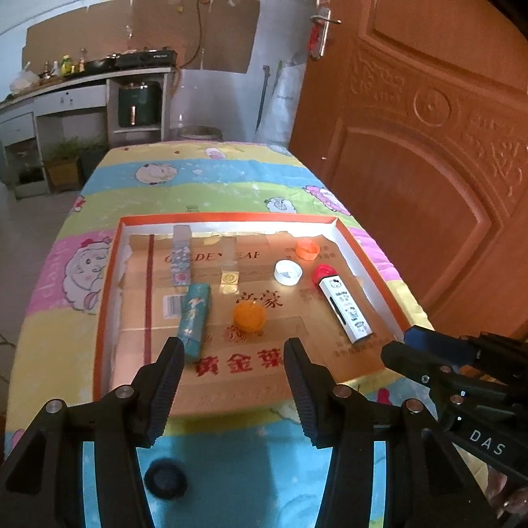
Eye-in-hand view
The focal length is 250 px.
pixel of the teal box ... (195, 320)
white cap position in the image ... (288, 272)
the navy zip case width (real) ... Not in the image
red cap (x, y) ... (323, 271)
